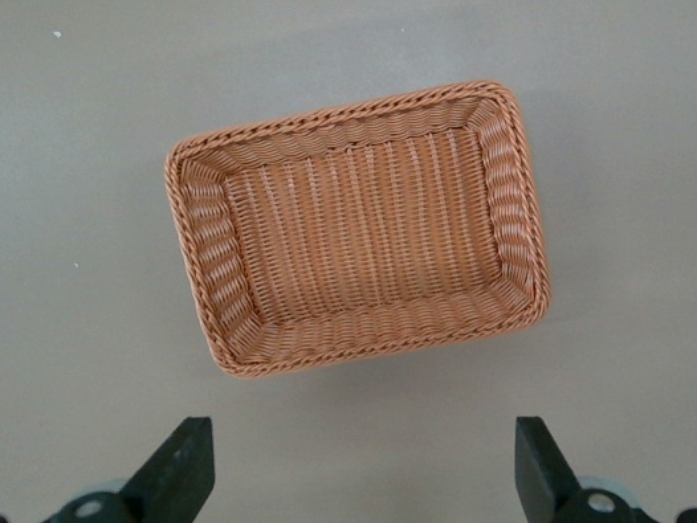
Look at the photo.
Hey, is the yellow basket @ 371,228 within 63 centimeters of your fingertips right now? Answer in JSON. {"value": true}
